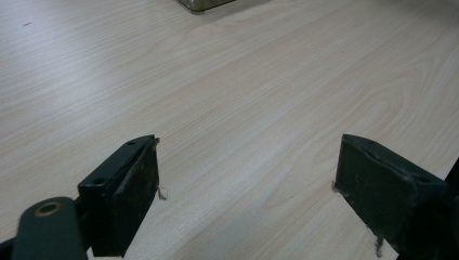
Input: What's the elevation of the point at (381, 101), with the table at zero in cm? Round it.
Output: 0 cm
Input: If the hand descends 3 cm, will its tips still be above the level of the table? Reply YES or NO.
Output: YES
